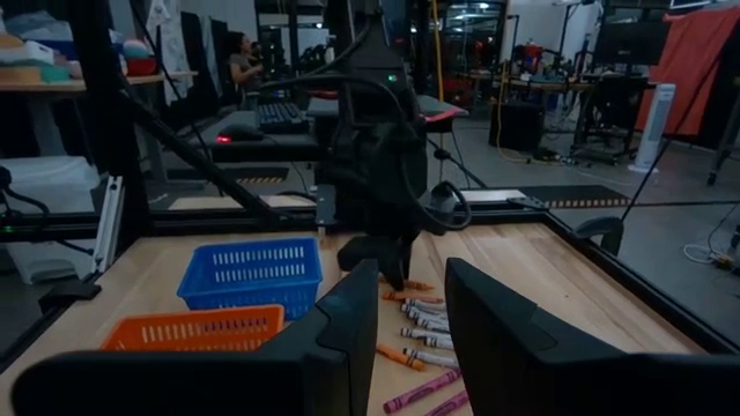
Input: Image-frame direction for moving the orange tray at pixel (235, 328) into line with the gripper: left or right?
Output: right
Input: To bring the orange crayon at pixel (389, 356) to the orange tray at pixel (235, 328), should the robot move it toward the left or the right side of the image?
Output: left
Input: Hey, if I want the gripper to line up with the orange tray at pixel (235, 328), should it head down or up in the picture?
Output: down
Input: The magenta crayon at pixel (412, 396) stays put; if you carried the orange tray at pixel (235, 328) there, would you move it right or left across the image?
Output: right
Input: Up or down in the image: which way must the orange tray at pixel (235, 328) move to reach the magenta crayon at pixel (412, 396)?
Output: down
